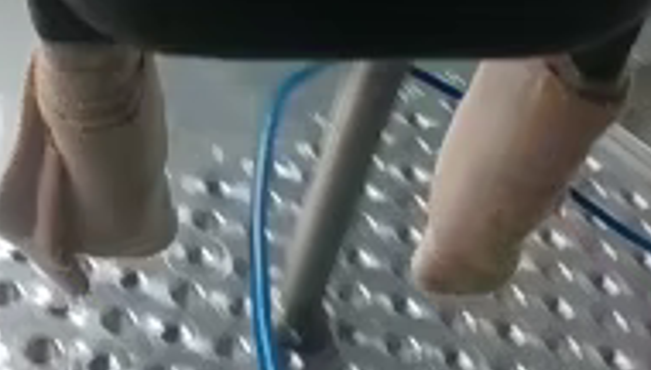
1. For the point at (615, 152) and the point at (591, 358), whose distance to the camera is larger?
point at (615, 152)
2. how about the point at (601, 310), is it farther than 0.56 metres from the camera
True or false?
False
3. Where along the depth axis is the point at (406, 231), counting from the camera? In metres, please.
0.304
4. What is the distance between the point at (615, 152) and the point at (406, 231), measured point to point? In metres, please.
0.095
5. Work out how far the point at (323, 330) is from the point at (591, 358). In metres, please.
0.073
6. Give me the depth of the point at (35, 354). In metres, please.
0.240
7. How far would I have to move to get from the point at (601, 310) to the point at (35, 354) in a straight line? In metres, please.
0.156
8. What distance is the point at (303, 238) from the camera at? In metres, please.
0.245
